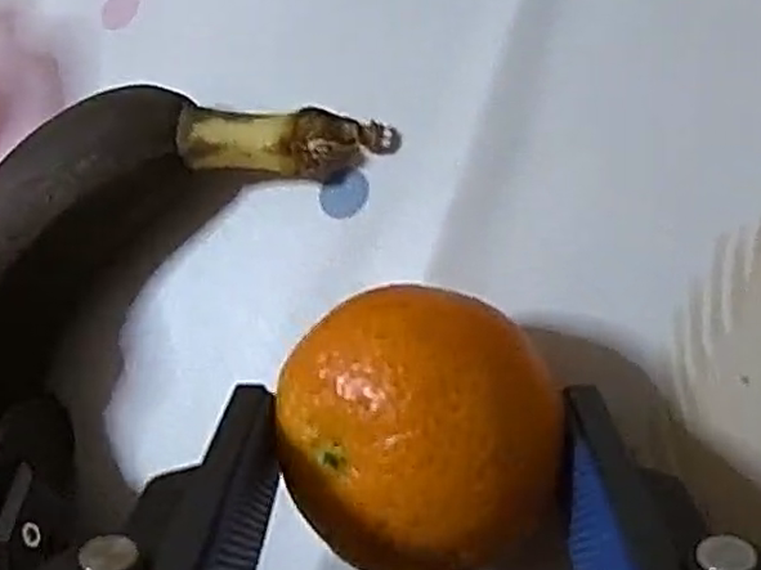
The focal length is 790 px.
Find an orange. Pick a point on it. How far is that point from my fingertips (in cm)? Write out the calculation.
Where the fingertips would meet: pixel (421, 417), depth: about 12.9 cm
Orange: pixel (419, 431), depth: about 9.9 cm
Forward = object depth - fingertip depth = 9.9 - 12.9 = -3.0 cm
Right of the fingertips: about -0.1 cm
Down from the fingertips: about -0.7 cm
Straight-line distance = sqrt(forward^2 + right^2 + down^2) = sqrt((-3.0)^2 + (-0.1)^2 + (-0.7)^2) = 3.1 cm
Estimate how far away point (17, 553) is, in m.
0.122
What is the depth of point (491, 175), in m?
0.147
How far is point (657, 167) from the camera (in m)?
0.137
